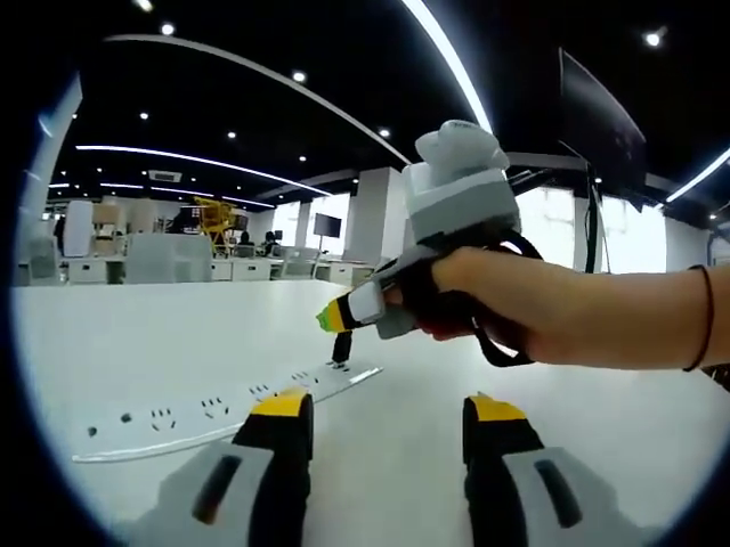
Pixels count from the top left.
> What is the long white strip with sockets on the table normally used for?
It is used to plug several electrical devices into one power source.
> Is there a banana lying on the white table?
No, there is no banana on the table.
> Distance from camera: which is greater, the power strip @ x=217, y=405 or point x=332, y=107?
Point x=332, y=107 sits farther back.
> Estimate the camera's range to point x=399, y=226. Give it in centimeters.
431.4 cm from the camera.
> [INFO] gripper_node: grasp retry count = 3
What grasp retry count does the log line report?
The log line reports a grasp retry count of 3.
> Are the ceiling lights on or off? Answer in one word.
On
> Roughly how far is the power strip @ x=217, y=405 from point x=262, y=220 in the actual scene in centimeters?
They're about 670.2 cm apart.
